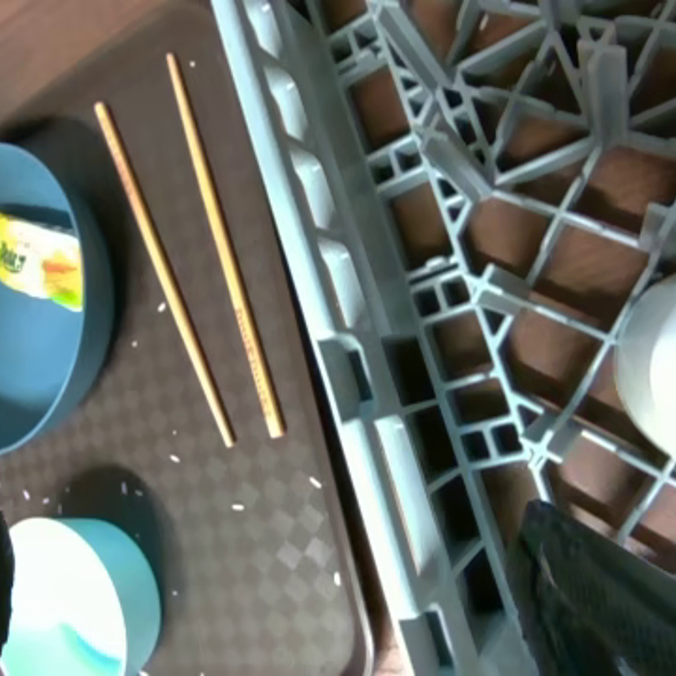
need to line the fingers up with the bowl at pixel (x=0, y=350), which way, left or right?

left

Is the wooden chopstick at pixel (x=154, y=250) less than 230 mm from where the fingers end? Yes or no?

no

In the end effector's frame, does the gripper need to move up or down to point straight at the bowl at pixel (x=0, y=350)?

down

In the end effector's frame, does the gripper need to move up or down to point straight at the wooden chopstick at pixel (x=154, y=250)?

down

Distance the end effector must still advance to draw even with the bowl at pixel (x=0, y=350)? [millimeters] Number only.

333

